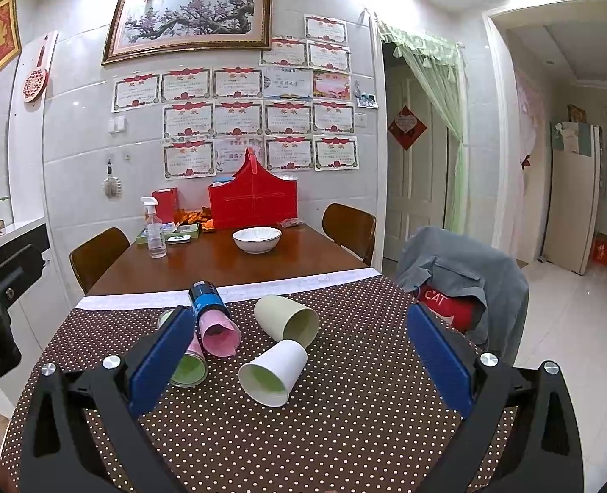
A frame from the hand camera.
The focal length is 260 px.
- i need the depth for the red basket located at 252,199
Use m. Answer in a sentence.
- Its depth is about 1.167 meters.
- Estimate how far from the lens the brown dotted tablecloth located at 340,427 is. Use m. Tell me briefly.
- Roughly 0.271 meters from the viewpoint.
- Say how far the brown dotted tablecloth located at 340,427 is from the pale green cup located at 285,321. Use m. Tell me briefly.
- ~0.182 meters
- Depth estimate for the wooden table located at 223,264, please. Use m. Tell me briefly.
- About 0.787 meters from the camera.
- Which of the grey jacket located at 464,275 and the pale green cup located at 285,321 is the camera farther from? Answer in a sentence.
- The grey jacket is the more distant one.
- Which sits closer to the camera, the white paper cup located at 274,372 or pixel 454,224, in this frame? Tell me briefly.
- The white paper cup located at 274,372, it seems.
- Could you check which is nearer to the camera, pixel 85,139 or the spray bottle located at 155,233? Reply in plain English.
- The spray bottle located at 155,233, by the look of it.
